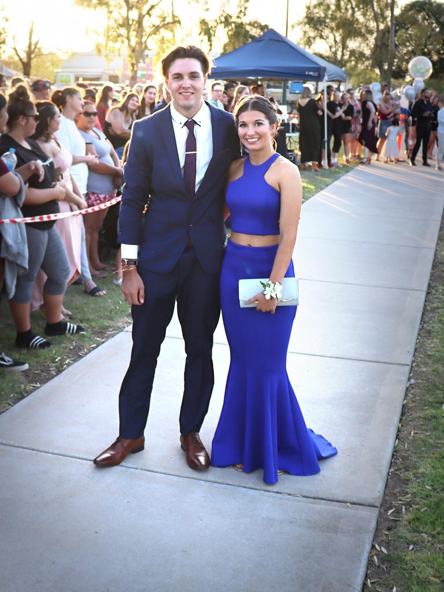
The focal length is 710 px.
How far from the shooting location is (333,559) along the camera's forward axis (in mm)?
2965

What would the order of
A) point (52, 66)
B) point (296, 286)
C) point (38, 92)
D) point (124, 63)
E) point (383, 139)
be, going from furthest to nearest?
point (52, 66), point (124, 63), point (383, 139), point (38, 92), point (296, 286)

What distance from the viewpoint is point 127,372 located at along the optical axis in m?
3.72

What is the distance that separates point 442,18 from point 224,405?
222 feet

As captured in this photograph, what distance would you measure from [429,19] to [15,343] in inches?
2565

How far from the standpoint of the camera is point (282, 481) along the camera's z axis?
3605 mm

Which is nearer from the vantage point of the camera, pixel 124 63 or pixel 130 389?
pixel 130 389

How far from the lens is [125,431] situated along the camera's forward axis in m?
3.76

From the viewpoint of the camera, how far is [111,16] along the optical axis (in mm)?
36969

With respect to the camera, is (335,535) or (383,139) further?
(383,139)

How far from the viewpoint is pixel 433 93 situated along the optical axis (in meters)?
20.5

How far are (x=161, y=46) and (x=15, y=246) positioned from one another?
35.4 m

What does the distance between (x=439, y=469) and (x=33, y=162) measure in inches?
139

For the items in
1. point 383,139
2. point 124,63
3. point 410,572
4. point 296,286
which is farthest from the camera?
point 124,63

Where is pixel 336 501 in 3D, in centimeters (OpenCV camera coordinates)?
(55, 99, 342)

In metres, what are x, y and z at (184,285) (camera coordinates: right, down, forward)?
(-0.19, -0.05, 3.58)

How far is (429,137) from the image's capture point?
59.0ft

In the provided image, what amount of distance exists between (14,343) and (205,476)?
2495 mm

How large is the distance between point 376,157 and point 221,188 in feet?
60.2

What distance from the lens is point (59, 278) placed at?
5.66 metres

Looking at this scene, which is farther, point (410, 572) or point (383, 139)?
point (383, 139)

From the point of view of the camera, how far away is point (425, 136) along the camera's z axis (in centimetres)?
1780

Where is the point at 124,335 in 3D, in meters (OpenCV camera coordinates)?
(-0.81, 0.32, 5.82)
